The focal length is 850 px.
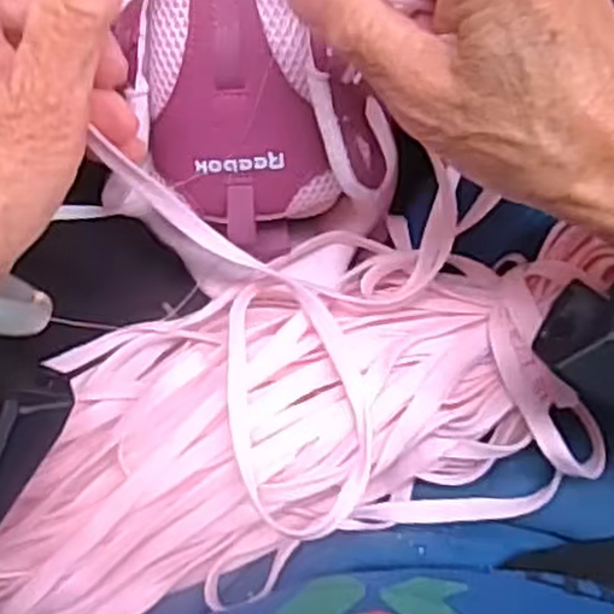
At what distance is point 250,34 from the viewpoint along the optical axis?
0.293m

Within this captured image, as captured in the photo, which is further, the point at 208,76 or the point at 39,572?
the point at 39,572

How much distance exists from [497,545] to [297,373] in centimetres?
10.1

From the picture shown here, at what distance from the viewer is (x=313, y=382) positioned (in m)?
0.342

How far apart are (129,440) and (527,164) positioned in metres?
0.182

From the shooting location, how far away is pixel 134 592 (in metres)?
0.332

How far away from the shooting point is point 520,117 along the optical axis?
230 millimetres

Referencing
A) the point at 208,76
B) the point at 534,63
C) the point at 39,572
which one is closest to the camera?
the point at 534,63

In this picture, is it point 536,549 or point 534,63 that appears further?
point 536,549

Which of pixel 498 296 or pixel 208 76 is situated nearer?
pixel 208 76

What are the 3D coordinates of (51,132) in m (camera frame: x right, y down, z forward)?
(-0.071, -0.048, 0.225)

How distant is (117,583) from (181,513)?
3.5 cm

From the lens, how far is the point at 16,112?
0.727 feet

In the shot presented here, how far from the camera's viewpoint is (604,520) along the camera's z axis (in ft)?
1.191

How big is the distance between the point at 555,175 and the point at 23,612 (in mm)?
247

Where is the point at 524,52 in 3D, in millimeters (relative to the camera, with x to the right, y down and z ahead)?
(57, -68, 224)

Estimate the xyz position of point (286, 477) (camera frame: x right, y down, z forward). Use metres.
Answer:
(-0.009, 0.063, 0.332)

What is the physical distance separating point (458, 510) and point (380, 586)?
0.069 meters

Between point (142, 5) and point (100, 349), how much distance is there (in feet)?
0.448

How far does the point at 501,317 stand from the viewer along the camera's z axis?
32.5 centimetres

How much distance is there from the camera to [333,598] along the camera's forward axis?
0.290 metres

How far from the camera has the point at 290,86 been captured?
0.303 meters

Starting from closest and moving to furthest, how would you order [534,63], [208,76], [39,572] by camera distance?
[534,63] < [208,76] < [39,572]
